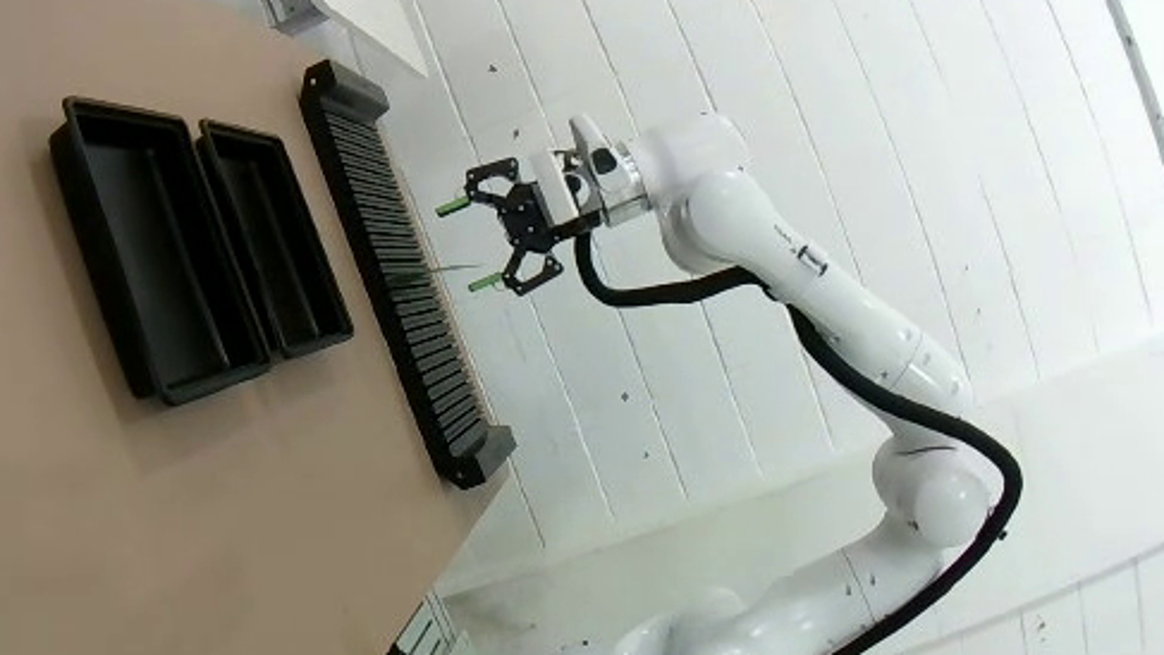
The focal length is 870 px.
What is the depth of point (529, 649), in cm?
218.8
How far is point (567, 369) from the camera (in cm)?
208.2
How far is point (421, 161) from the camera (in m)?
2.072
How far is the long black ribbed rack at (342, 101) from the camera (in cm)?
91.9
